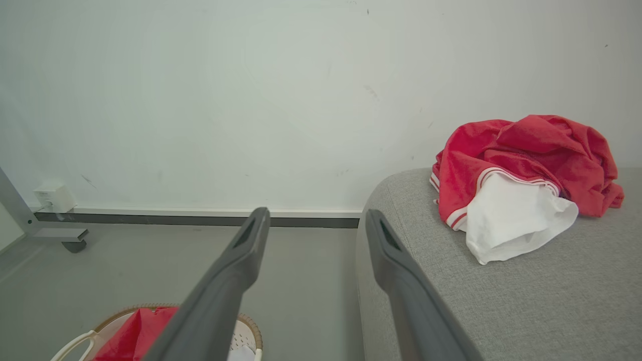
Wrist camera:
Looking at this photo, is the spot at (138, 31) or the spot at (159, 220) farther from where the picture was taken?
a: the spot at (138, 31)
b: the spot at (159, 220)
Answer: b
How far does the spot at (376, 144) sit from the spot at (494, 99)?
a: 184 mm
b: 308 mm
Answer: b
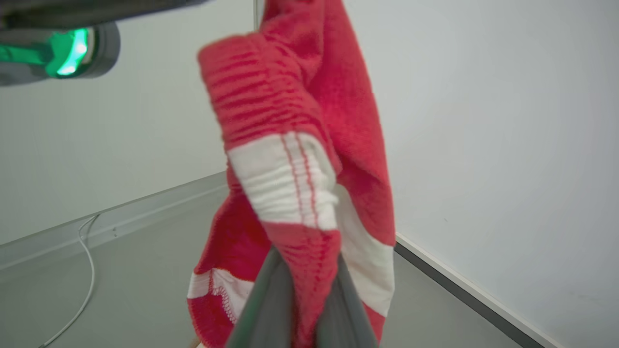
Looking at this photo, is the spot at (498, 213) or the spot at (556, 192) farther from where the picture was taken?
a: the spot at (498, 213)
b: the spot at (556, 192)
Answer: a
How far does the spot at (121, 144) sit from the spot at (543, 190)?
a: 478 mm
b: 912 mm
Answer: b
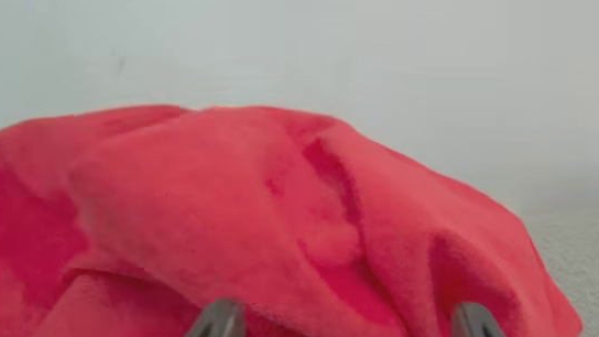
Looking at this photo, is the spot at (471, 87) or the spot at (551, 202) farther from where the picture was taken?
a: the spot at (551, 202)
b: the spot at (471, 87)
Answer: a
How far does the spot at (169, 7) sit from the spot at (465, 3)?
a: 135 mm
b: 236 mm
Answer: b
